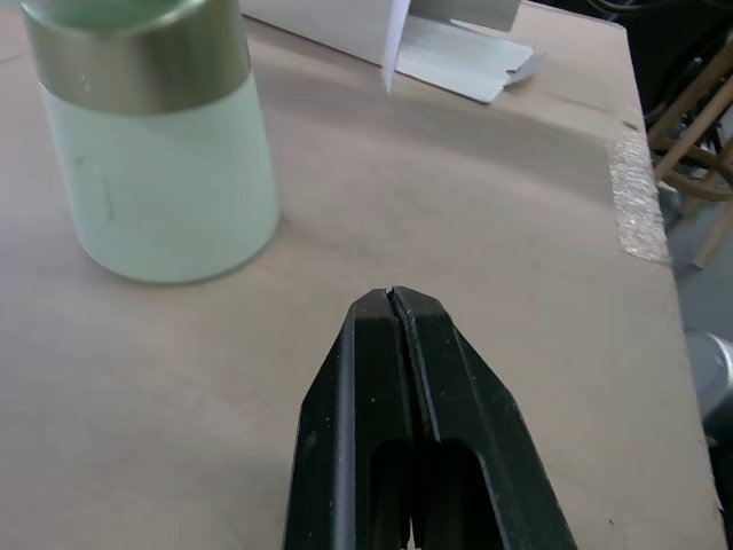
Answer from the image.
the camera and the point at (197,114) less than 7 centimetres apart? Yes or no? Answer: No.
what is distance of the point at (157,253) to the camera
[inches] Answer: 6.4 inches.
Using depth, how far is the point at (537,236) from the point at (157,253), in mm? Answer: 177 millimetres.
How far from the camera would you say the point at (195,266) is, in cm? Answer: 17.1 centimetres.
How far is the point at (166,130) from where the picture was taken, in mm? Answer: 138 millimetres.
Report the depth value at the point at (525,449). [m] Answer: 0.059 metres.
